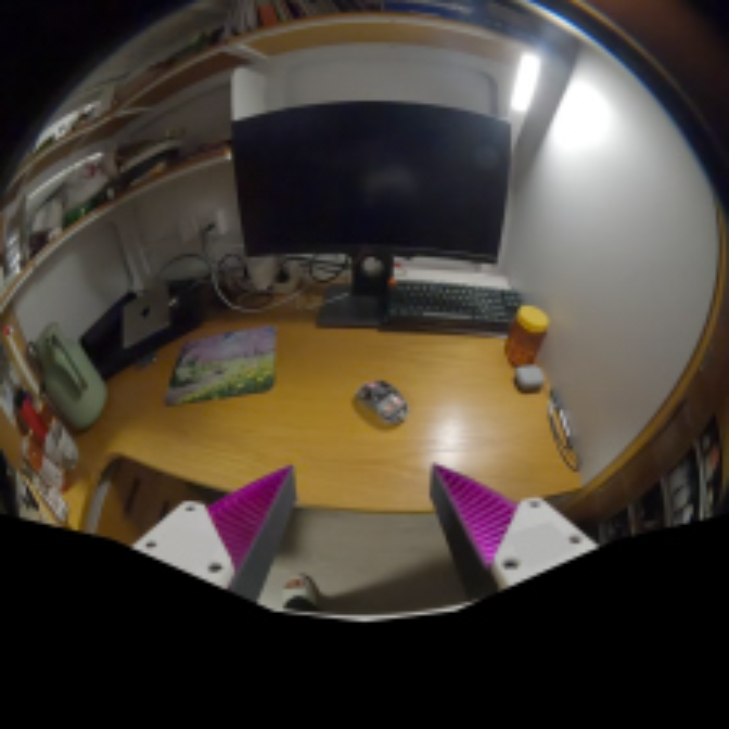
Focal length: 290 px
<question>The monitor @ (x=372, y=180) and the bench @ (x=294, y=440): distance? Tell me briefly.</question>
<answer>The bench @ (x=294, y=440) lies at a distance from the monitor @ (x=372, y=180) of about 49.9 cm.</answer>
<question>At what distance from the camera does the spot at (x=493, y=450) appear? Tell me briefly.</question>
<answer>Along the camera's viewing axis, the spot at (x=493, y=450) is 43.9 cm out.</answer>
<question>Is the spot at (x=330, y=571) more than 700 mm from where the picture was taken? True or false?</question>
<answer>True.</answer>
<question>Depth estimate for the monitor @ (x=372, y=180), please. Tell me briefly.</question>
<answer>Along the camera's viewing axis, the monitor @ (x=372, y=180) is 46.3 cm out.</answer>
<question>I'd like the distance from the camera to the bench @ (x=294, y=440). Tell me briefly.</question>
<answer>From the lens, the bench @ (x=294, y=440) is about 46.1 cm away.</answer>
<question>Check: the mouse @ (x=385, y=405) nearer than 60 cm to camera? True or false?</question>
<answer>True.</answer>
